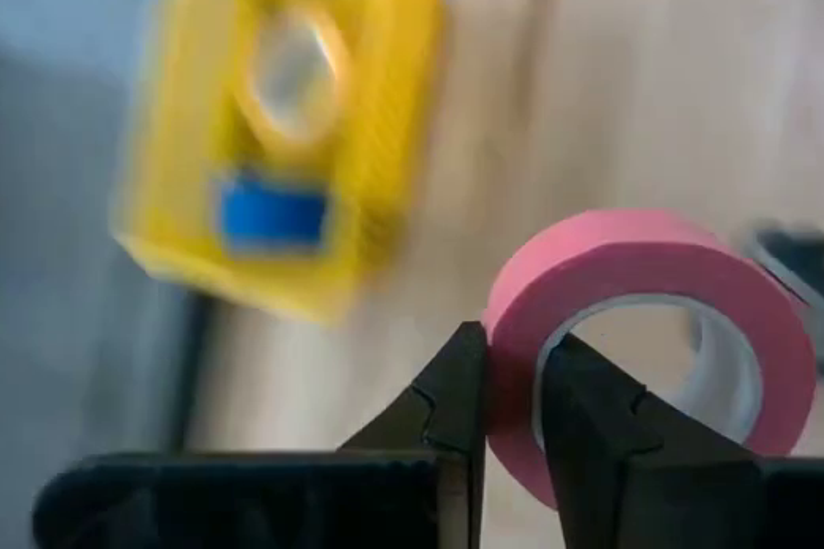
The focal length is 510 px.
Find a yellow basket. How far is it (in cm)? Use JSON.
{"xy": [383, 10], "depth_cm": 16.7}
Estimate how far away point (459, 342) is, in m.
0.096
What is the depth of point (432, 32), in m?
0.210
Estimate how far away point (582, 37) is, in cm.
19.9
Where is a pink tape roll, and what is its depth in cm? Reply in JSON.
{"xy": [608, 255], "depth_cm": 8.2}
